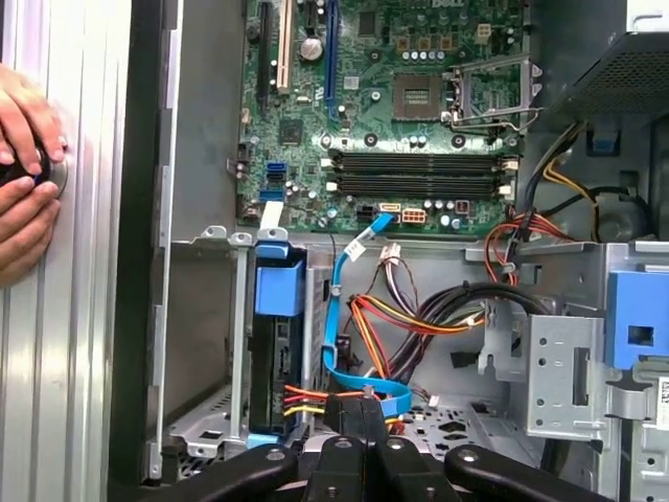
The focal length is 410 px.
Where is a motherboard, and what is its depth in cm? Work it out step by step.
Location: (384, 105)
Opposite edges: (243, 109), (527, 120)
Size in pixels = sqrt((527 - 243)**2 + (120 - 109)**2) = 284 px
True size ~ 24.3 cm
Distance = focal length * true size / size in pixels = 410 * 24.3 / 284 = 35.1 cm
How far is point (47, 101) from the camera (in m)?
0.414
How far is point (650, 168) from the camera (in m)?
0.338
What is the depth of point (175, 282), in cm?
27.9
